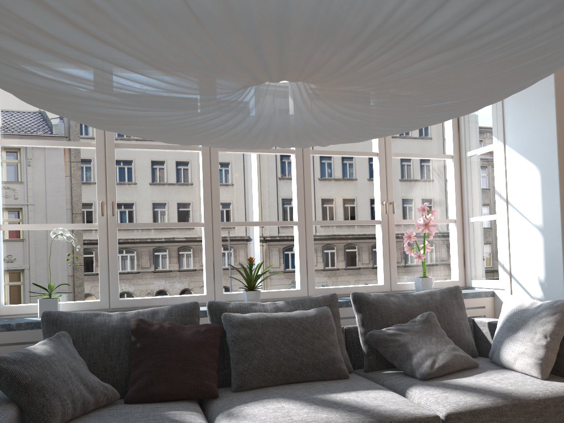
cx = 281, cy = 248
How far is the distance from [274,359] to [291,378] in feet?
0.45

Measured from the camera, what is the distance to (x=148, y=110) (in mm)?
1050

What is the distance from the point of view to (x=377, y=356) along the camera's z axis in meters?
2.91

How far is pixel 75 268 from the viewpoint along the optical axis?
55503mm

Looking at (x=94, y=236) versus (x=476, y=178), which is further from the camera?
(x=94, y=236)

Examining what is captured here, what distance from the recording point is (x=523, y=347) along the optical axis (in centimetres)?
267

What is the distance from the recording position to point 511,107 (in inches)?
137

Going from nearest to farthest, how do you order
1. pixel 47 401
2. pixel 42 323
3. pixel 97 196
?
pixel 47 401, pixel 42 323, pixel 97 196

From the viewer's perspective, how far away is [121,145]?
324 centimetres

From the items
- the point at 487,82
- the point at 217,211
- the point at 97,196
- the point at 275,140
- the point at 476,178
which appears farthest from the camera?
the point at 476,178

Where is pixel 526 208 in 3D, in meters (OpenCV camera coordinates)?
(1.70, -0.28, 3.38)

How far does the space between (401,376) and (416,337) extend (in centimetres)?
27

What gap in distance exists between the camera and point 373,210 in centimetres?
5240

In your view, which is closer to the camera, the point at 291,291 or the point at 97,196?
the point at 97,196

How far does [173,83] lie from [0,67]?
13.2 inches

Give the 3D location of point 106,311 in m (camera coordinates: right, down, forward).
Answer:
(-1.14, 0.41, 3.18)

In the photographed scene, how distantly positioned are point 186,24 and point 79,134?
6087 cm

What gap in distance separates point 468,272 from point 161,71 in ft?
11.8

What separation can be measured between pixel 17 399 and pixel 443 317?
2.40 m

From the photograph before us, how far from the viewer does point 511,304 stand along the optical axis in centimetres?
292

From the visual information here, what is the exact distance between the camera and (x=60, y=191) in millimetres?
55556

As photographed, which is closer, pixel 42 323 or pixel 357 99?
pixel 357 99

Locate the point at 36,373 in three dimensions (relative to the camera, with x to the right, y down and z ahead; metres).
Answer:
(-1.05, 0.54, 2.08)
